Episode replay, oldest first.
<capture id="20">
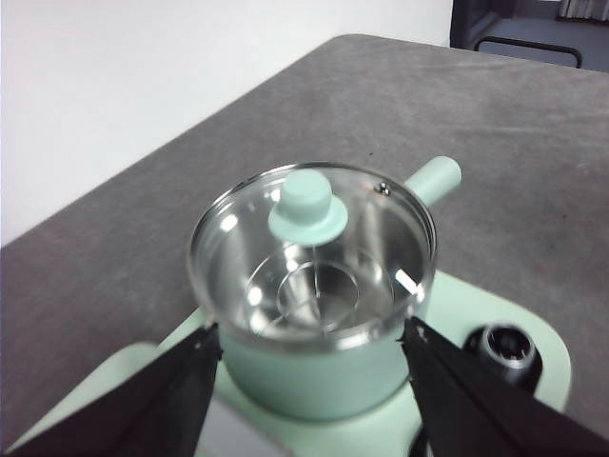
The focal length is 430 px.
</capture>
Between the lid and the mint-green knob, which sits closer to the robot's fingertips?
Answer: mint-green knob
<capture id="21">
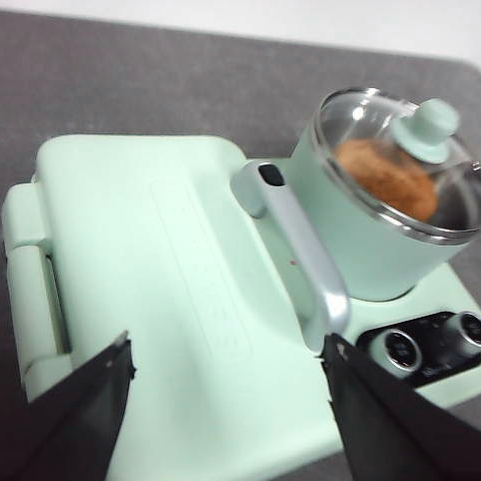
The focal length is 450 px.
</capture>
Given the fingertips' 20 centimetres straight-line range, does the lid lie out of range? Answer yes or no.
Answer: yes
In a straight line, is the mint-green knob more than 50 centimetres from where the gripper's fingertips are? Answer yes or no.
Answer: no
